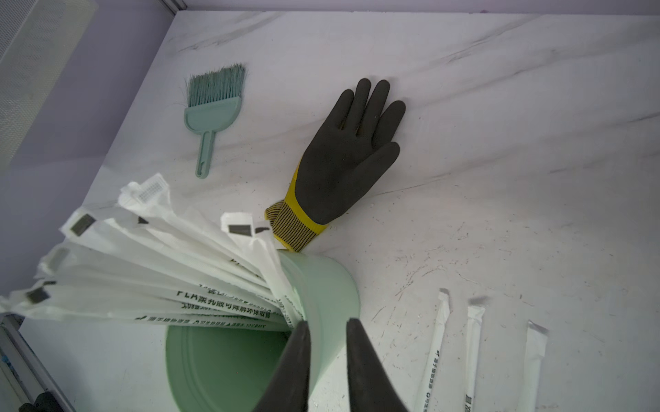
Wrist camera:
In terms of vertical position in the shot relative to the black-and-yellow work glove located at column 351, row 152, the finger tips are further down.
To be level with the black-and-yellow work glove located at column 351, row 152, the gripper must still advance 226 millimetres.
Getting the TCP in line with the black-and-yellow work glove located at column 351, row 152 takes 30 millimetres right and 9 millimetres up.
